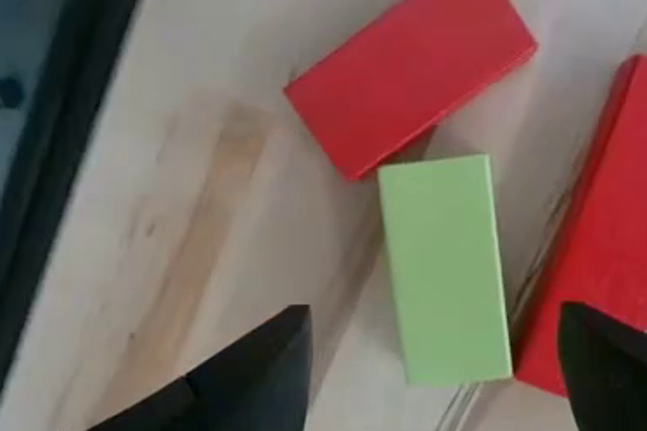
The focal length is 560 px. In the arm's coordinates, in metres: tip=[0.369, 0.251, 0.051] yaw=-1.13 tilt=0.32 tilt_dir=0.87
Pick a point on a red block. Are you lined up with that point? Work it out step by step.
Red block: at (448, 38)
Where the gripper would land: (449, 287)
Gap right in the picture ~ 0.000 m
Gap up in the picture ~ 0.065 m
Picture right, in the arm's axes = (cos(yaw), sin(yaw)) = (cos(-1.13), sin(-1.13)) = (0.427, -0.904)
Picture up, in the arm's axes = (-sin(yaw), cos(yaw)) = (0.904, 0.427)
Move = gap right * picture right + gap up * picture up = 0.000 * (0.427, -0.904) + 0.065 * (0.904, 0.427) = (0.059, 0.028) m
Goal = tip + move = (0.369, 0.251) + (0.059, 0.028) = (0.428, 0.279) m
Length of the move = sqrt(0.059**2 + 0.028**2) = 0.065 m
Lined up (within 0.02 m)? 0.065 >= 0.02, so no
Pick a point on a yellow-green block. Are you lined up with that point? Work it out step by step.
Yellow-green block: at (436, 192)
Where the gripper would land: (449, 287)
Gap right in the picture ~ -0.004 m
Gap up in the picture ~ 0.025 m
Picture right, in the arm's axes = (cos(yaw), sin(yaw)) = (cos(-1.13), sin(-1.13)) = (0.427, -0.904)
Picture up, in the arm's axes = (-sin(yaw), cos(yaw)) = (0.904, 0.427)
Move = gap right * picture right + gap up * picture up = -0.004 * (0.427, -0.904) + 0.025 * (0.904, 0.427) = (0.021, 0.014) m
Goal = tip + move = (0.369, 0.251) + (0.021, 0.014) = (0.390, 0.265) m
Length of the move = sqrt(0.021**2 + 0.014**2) = 0.025 m
Lined up (within 0.02 m)? 0.025 >= 0.02, so no
